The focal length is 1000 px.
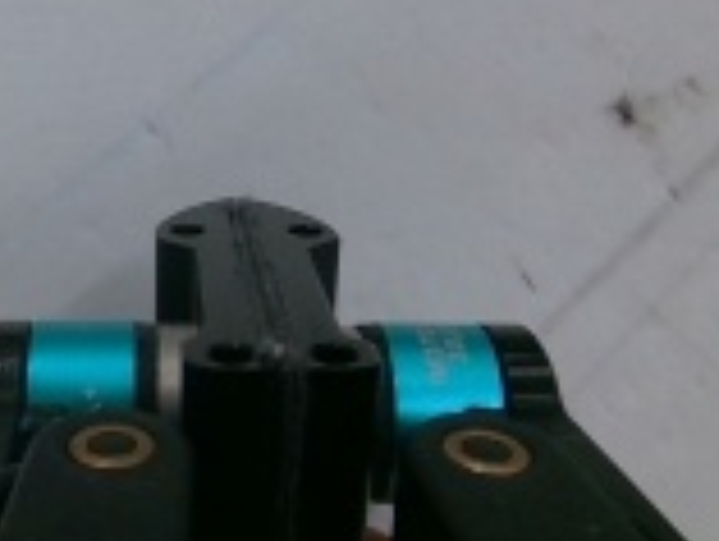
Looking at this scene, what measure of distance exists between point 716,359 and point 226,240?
6.2 cm

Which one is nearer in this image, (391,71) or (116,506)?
(116,506)

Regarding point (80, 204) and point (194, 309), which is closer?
point (194, 309)

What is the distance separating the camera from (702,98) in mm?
136

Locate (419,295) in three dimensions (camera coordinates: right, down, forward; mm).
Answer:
(6, 3, 119)

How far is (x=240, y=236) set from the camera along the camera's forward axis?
0.299 ft

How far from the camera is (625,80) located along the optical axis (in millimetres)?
135

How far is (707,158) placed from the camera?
13.3 cm

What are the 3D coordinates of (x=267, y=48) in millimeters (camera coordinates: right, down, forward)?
(-12, -29, 128)

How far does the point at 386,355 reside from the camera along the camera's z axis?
8.2cm

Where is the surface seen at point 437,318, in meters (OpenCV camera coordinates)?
(0.008, 0.005, 0.118)

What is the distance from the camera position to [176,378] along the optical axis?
76 millimetres

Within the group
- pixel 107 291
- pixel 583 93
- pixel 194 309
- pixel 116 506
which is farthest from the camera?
pixel 583 93

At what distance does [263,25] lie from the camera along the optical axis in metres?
0.13

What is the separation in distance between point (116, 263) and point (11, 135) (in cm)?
2.2

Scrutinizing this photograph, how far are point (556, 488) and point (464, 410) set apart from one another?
0.01 meters

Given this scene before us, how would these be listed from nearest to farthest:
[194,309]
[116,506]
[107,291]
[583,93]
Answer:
[116,506] < [194,309] < [107,291] < [583,93]

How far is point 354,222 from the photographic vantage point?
121 mm

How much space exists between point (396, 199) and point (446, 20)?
2.7 cm

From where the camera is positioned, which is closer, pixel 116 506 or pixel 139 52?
pixel 116 506

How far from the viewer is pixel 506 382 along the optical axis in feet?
0.27

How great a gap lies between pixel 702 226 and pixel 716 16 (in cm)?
3.2

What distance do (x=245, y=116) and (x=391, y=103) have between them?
1.9cm
